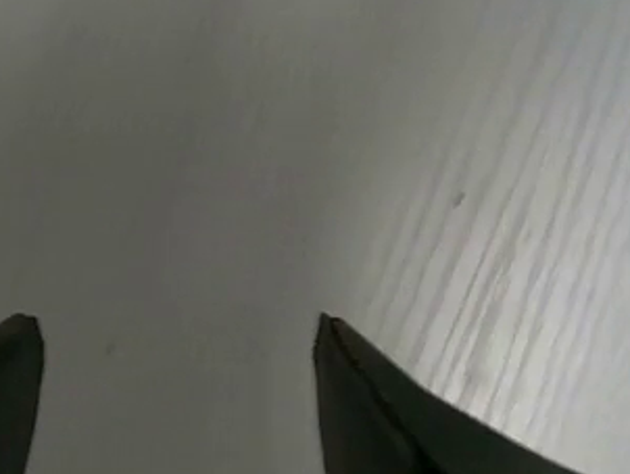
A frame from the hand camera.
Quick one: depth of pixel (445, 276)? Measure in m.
About 0.192 m.
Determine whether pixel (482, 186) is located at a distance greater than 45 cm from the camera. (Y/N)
N
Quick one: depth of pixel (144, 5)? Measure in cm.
Its depth is about 18.7 cm.
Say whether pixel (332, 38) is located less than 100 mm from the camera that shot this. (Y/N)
N
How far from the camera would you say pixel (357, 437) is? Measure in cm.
11.2 cm.
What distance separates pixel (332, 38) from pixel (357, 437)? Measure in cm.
Best guess: 10.6 cm.
